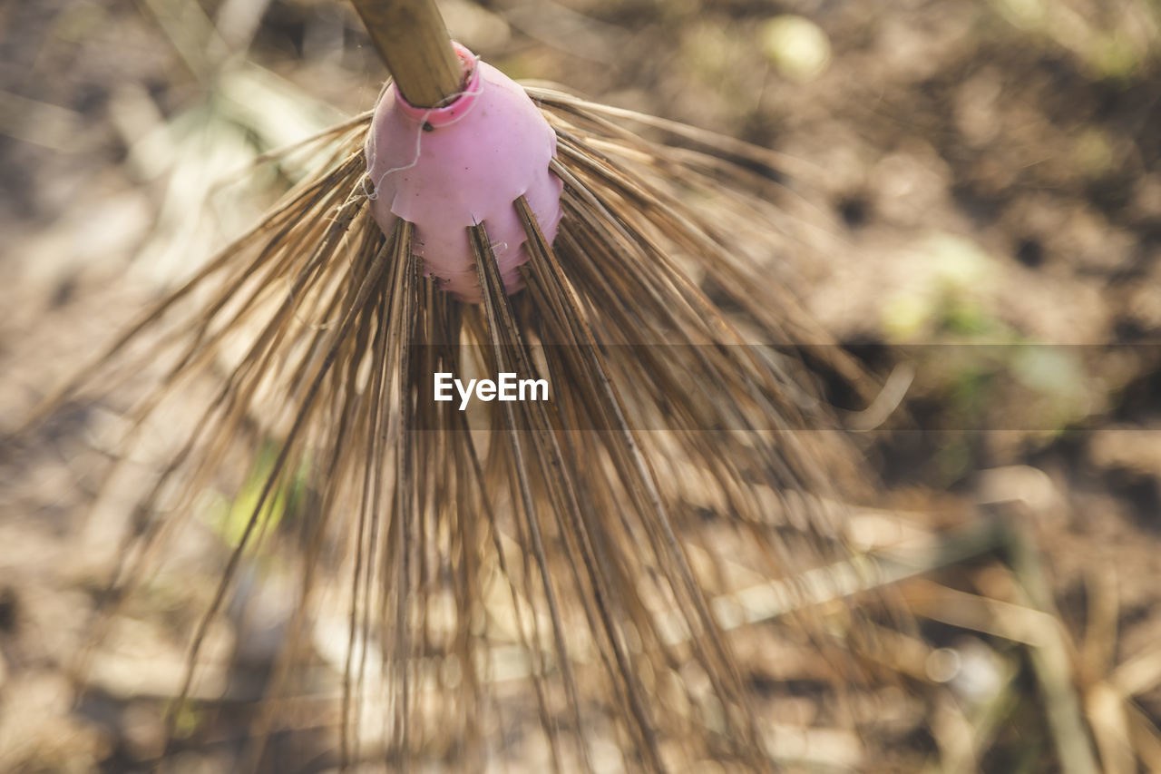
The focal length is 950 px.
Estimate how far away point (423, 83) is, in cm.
33.4
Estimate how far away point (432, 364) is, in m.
0.406
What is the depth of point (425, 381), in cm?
40.9
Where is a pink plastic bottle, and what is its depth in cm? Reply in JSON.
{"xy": [463, 173], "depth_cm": 34.6}
